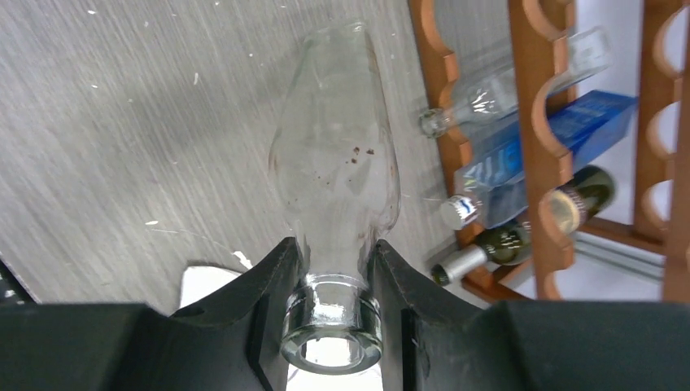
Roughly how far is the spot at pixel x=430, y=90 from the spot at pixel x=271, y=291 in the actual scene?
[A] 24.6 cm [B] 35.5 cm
B
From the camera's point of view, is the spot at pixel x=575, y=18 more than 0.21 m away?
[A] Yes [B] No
A
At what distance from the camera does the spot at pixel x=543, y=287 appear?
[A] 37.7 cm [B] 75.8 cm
A
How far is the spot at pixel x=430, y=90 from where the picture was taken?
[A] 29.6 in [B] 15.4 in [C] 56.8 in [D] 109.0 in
B
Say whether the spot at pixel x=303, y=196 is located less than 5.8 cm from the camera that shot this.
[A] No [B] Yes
A
